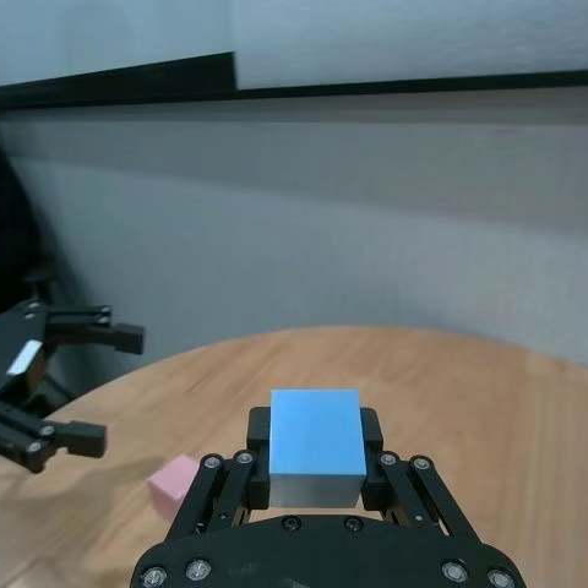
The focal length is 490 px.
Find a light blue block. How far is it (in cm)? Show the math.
Position in the image: (317, 446)
Edges: (317, 390), (317, 506)
Apparent size = 506 - 390 = 116 px
True size ≈ 3.5 cm
Distance from the camera = focal length × true size / apparent size = 490 × 3.5 / 116 = 14.8 cm
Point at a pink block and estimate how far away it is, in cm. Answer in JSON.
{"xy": [170, 483], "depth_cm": 30.6}
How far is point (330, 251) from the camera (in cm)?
61.6
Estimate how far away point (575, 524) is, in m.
0.290
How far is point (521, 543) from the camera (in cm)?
28.2
